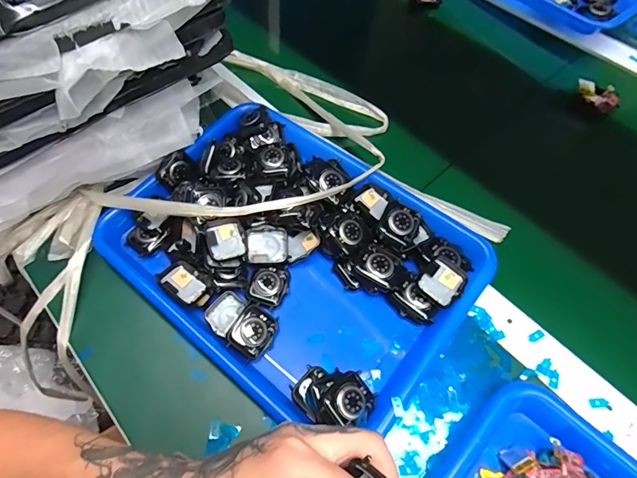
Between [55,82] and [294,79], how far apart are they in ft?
1.031

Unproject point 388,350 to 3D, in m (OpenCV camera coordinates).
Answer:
(0.062, 0.100, 0.374)

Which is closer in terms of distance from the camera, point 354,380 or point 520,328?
point 354,380

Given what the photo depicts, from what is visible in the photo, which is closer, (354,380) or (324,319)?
(354,380)

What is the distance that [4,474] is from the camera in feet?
0.830

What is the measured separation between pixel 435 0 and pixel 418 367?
0.546m

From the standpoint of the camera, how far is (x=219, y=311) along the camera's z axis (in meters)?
0.376

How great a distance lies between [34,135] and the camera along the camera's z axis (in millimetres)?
315

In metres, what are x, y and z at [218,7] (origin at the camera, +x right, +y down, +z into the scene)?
(-0.091, -0.208, 0.359)

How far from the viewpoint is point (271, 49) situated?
1100mm

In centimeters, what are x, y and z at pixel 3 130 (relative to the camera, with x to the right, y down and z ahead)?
(-24.9, -8.6, 29.9)

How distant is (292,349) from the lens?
1.218 ft

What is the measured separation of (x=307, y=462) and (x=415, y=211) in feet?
0.876

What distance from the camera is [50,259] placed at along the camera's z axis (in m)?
0.390

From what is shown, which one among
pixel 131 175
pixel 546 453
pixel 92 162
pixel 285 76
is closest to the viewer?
pixel 546 453

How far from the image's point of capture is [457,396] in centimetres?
36.1

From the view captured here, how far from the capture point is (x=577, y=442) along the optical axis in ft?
1.098

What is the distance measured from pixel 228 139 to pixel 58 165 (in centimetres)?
17.3

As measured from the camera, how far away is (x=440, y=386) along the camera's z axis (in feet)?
1.191

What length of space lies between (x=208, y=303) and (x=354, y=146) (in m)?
0.270

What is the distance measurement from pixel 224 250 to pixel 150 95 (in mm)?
164

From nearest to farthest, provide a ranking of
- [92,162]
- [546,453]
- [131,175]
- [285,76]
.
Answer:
[546,453]
[92,162]
[131,175]
[285,76]

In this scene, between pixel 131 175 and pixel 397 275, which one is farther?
pixel 131 175
